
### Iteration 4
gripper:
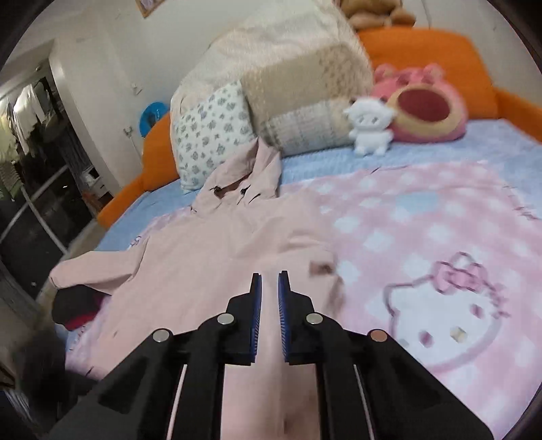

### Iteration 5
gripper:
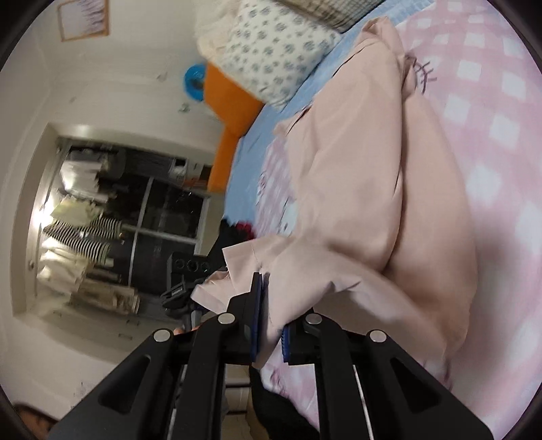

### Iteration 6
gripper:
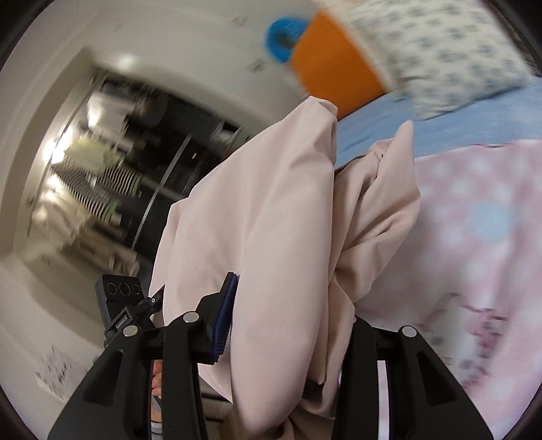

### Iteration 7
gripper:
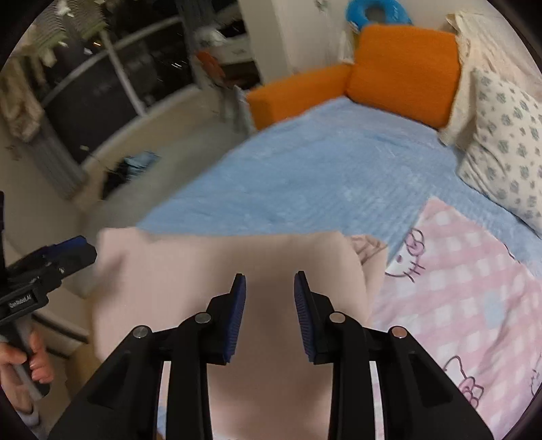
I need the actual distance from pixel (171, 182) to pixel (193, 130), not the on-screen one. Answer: 34.6 inches or so.
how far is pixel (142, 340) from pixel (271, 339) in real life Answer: About 3.7 inches apart.
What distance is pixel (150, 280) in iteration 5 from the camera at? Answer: That's 101.8 inches.
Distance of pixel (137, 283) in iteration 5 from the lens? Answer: Pixel (137, 283) in iteration 5 sits about 97.5 inches away.
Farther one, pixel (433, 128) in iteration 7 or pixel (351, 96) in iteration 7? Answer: Probably pixel (351, 96) in iteration 7.
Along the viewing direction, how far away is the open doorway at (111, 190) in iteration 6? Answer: The open doorway at (111, 190) in iteration 6 sits about 62.2 inches away.
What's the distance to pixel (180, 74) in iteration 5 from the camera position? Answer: Its depth is about 45.1 inches.
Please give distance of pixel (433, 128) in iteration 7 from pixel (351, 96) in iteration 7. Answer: That's roughly 13.9 inches.
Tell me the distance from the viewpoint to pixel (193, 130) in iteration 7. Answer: I'd say 80.2 inches.
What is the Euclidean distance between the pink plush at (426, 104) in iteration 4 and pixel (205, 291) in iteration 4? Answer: Best guess: 27.6 inches.
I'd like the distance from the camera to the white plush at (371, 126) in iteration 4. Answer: Around 18.9 inches.
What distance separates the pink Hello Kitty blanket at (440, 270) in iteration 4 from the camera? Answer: Around 7.2 inches.
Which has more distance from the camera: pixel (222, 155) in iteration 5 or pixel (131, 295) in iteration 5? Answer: Pixel (131, 295) in iteration 5 is the farther one.
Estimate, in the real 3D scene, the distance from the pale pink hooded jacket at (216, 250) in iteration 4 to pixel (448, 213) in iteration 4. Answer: Roughly 16.3 inches in a straight line.
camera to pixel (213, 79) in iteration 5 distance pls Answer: Looks like 34.4 inches.
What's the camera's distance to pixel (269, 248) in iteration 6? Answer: About 3.7 inches.
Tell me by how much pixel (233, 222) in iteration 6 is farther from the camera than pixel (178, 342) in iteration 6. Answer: It's 2.4 inches farther away.
